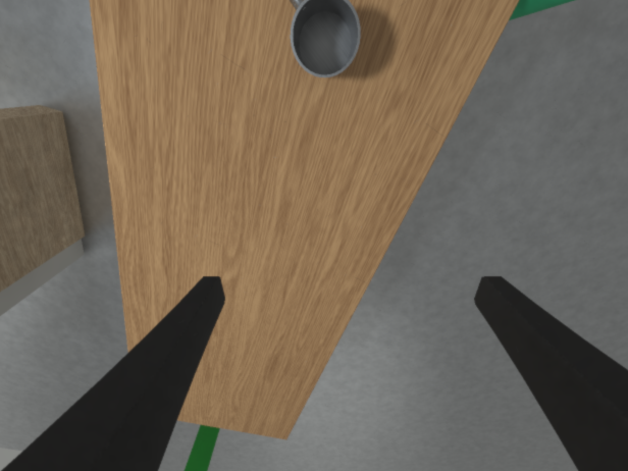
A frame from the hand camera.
Operator: I'm checking: the mug at column 324, row 33 further than 90 centimetres from the camera? Answer yes or no.
Robot: no
Operator: Camera-to-surface at column 169, row 37 range?
Robot: I'd estimate 38.7 centimetres.
Operator: Depth reading at the surface at column 416, row 388?
Robot: 213.0 centimetres or so.
Operator: The surface at column 27, row 138 and the surface at column 582, row 211: which of them is farther from the lens?
Robot: The surface at column 582, row 211 is more distant.
Operator: Say the depth of the surface at column 625, row 89.
Robot: Somewhere near 105.3 centimetres.
